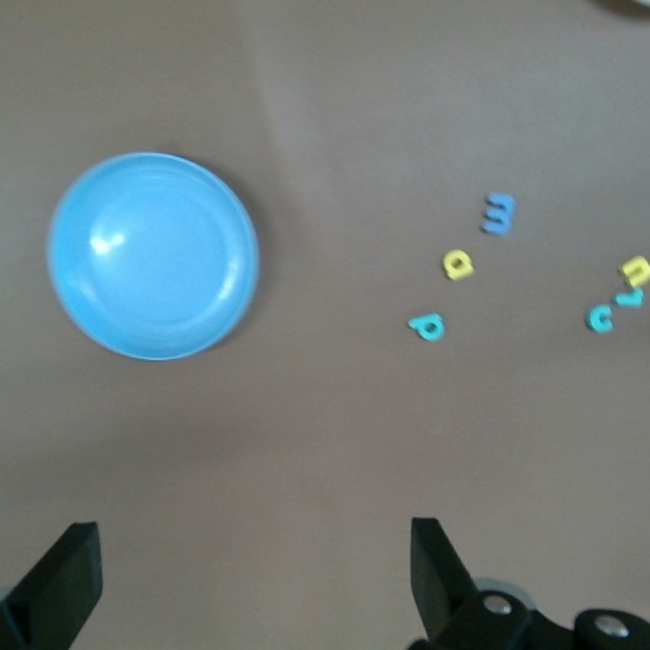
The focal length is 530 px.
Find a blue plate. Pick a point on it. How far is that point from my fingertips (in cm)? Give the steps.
Where the fingertips would meet: at (258, 529), depth ≈ 16.4 cm
Blue plate: at (153, 260), depth ≈ 51.9 cm
Ahead = object depth - fingertip depth = 51.9 - 16.4 = 35.5 cm
Right of the fingertips ≈ -12.6 cm
Down from the fingertips ≈ -13.2 cm
Straight-line distance = √(ahead² + right² + down²) = √(35.5² + (-12.6)² + (-13.2)²) = 39.9 cm
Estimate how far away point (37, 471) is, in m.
0.569
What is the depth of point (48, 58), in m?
0.490
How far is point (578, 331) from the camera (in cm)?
53.7
